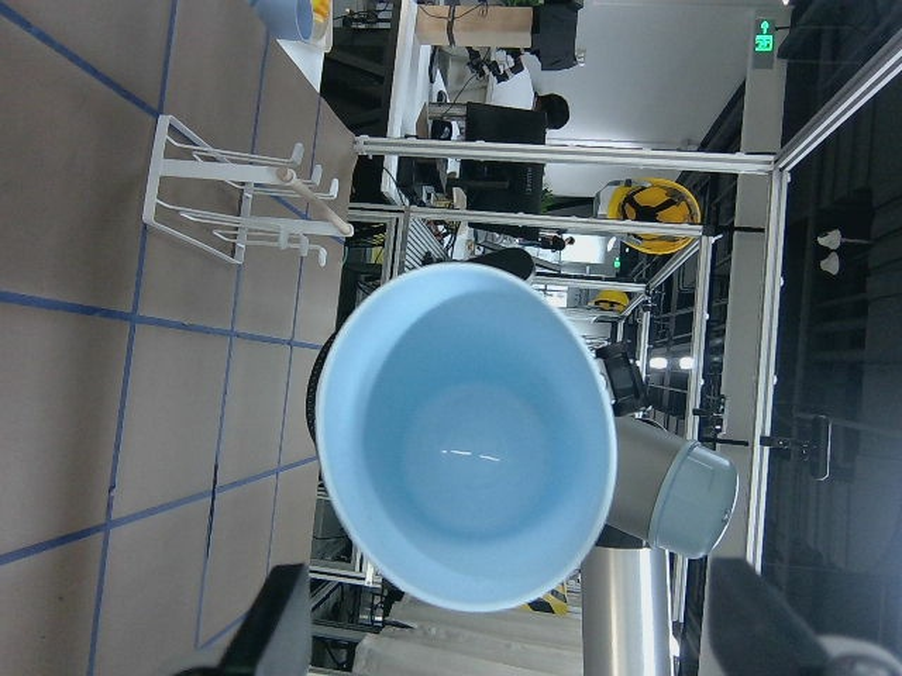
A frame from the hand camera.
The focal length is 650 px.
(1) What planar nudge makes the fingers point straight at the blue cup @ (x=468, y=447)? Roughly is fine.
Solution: About 1 cm to the left and 2 cm up.
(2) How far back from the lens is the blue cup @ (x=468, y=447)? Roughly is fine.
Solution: Roughly 20 cm from the viewpoint.
